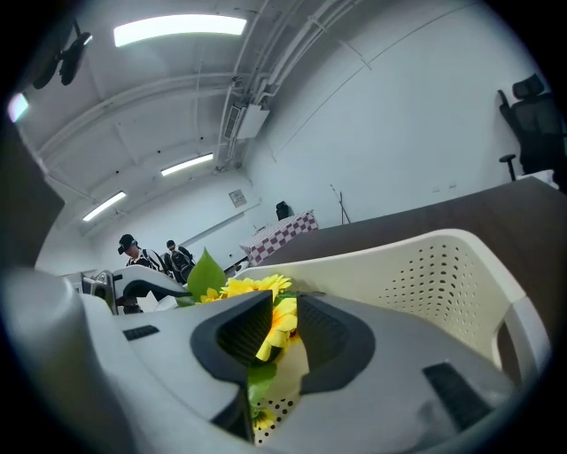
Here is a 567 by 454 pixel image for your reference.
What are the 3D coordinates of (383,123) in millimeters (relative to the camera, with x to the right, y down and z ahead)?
(1162, -1203, 1129)

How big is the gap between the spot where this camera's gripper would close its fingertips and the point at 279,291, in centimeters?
5.5

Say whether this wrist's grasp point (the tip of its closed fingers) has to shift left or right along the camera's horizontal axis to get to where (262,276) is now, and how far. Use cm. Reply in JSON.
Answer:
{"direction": "left", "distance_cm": 3.4}

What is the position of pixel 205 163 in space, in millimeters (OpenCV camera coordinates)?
(-2142, -1693, 3136)

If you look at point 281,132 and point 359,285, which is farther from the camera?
point 281,132

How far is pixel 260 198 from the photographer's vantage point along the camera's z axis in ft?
14.00

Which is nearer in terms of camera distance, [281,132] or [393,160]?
[393,160]

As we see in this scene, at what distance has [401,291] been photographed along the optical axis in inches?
4.42

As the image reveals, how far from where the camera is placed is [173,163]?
8.213 feet

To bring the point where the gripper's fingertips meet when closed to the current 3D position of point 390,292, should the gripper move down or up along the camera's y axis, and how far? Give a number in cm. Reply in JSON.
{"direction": "down", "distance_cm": 2.3}

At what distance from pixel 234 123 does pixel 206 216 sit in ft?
8.57

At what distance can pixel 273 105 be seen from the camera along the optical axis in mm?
2084

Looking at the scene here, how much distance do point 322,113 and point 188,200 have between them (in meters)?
3.83

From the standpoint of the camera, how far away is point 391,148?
1.22 m

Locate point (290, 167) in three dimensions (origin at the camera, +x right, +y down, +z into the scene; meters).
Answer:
(0.124, -1.230, 2.662)

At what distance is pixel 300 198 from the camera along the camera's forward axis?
9.478ft

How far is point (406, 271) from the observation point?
0.11 m

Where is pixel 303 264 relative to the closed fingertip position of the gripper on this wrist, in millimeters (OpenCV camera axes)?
(33, 0, 71)

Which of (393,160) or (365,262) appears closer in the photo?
(365,262)

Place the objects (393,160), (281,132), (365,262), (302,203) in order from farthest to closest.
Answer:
(302,203), (281,132), (393,160), (365,262)

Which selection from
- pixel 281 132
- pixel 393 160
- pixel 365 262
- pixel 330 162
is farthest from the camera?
pixel 281 132

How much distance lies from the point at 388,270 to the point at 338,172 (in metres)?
2.18

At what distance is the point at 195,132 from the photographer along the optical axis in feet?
7.15

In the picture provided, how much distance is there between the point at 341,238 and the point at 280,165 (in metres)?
2.75

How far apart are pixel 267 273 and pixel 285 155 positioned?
2813 mm

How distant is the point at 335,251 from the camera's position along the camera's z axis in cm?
43.6

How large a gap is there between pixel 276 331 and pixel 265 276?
0.468ft
